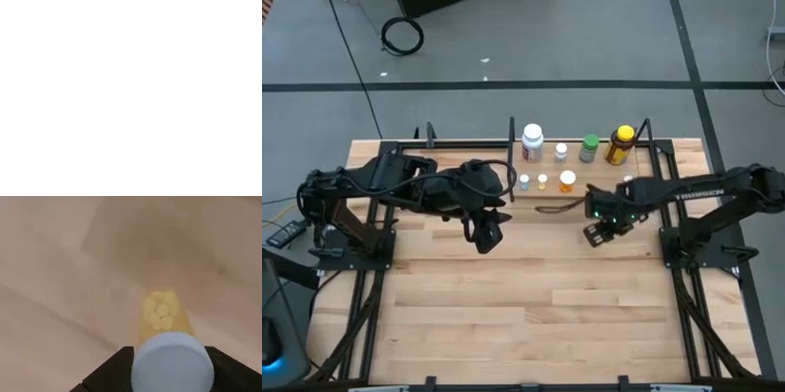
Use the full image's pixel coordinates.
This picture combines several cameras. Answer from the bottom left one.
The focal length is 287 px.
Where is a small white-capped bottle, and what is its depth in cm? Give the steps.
Location: (168, 359)
Edges: (135, 351), (205, 351)
Size in the image = 205 - 135 = 70 px
Actual size ≈ 2.3 cm
Distance = focal length × actual size / size in the image = 287 × 2.3 / 70 = 9.4 cm
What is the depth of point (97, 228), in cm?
17.8
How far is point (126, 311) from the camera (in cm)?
19.3
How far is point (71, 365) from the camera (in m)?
0.210
